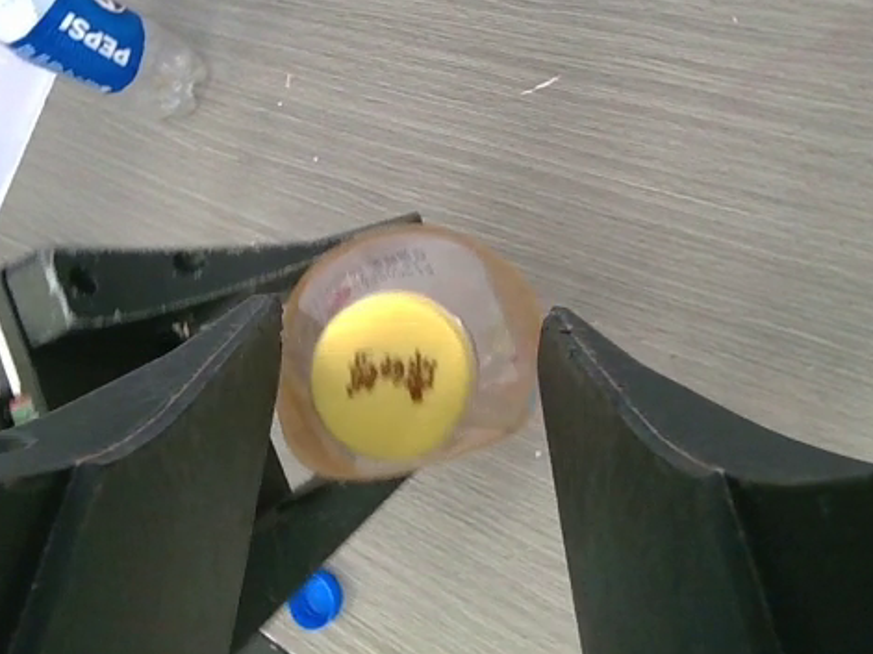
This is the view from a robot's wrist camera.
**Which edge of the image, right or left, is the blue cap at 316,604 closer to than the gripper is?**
Left

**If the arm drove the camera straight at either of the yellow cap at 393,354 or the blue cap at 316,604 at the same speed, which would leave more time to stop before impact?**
The blue cap

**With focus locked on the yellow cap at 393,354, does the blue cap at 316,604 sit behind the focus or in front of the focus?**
Behind the focus

